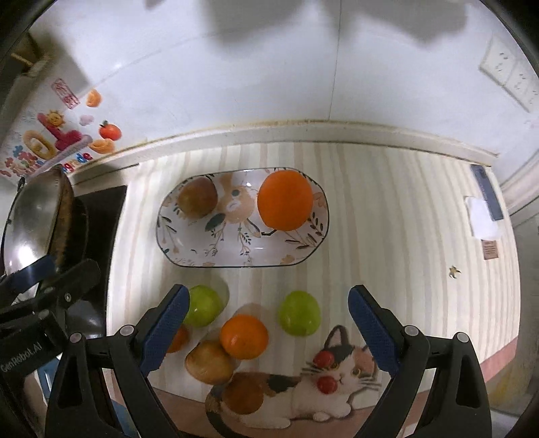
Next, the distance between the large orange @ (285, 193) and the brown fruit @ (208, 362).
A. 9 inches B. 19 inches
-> A
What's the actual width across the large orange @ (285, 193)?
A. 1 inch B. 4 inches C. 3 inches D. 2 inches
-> C
